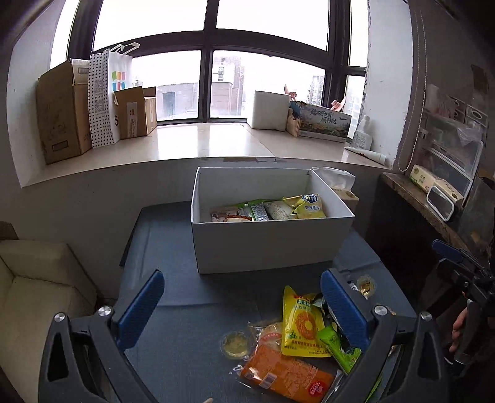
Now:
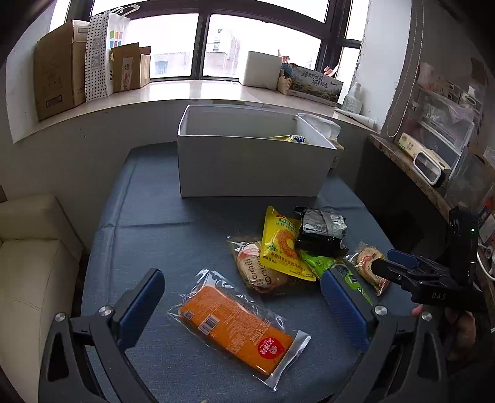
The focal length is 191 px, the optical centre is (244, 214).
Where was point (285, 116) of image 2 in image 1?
[298, 172]
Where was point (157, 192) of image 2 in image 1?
[174, 268]
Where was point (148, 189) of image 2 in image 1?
[164, 263]
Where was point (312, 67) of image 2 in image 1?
[318, 101]
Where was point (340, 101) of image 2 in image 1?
[350, 136]
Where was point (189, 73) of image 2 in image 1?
[196, 116]
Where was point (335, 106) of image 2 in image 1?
[345, 141]
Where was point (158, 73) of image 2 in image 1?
[165, 115]
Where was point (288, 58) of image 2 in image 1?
[294, 94]
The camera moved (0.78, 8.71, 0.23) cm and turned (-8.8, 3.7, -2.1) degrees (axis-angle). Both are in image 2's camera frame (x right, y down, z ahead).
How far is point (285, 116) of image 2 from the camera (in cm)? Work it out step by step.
Match in image 1: (298, 172)
Lens distortion: too large to triangulate
Depth by eye ≈ 45.2 cm
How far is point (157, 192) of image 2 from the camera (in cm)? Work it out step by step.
Match in image 1: (174, 268)
Lens distortion: too large to triangulate
Depth by eye ≈ 33.6 cm
